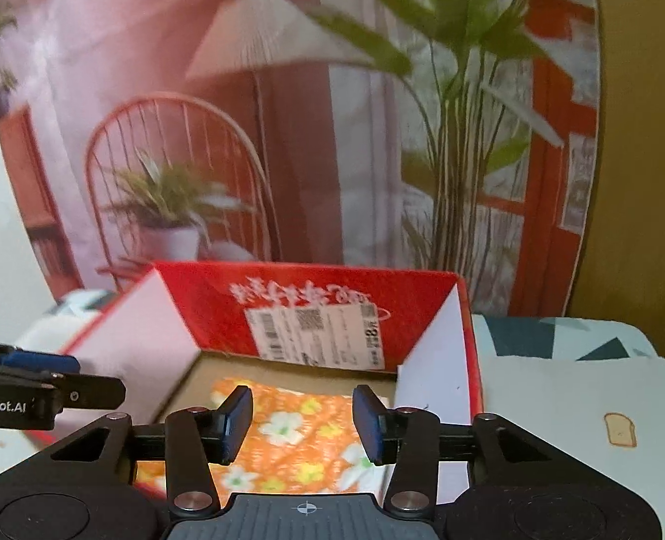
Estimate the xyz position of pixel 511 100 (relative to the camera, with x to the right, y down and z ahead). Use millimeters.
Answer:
(244, -234, 421)

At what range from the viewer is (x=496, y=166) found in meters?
0.472

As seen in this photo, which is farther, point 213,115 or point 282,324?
point 213,115

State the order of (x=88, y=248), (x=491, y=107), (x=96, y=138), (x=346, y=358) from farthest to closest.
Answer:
(x=88, y=248), (x=96, y=138), (x=491, y=107), (x=346, y=358)

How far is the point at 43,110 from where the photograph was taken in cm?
55.2

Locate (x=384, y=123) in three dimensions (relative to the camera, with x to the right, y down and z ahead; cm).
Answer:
(7.5, -20.6, 48.5)

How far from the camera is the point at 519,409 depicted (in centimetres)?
31.5

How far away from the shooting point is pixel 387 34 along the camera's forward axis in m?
0.417

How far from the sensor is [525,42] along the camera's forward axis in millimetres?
373

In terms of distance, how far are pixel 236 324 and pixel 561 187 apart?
1.577 ft

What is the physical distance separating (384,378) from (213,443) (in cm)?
29.5

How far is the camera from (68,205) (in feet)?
2.180

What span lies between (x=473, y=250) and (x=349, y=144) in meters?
0.245

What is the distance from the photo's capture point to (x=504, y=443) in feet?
0.247

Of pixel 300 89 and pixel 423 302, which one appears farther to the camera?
pixel 300 89

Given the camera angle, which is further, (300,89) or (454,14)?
(300,89)

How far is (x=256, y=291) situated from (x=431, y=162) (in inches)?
12.41

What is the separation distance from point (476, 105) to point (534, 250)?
0.765ft

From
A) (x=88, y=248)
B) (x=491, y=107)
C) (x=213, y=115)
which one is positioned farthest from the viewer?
(x=88, y=248)

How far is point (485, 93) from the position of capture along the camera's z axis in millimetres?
425

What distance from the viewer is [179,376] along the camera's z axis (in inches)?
14.27

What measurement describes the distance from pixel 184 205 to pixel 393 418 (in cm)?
60.8

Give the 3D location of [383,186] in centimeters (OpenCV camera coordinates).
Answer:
(7.6, -12.4, 53.4)
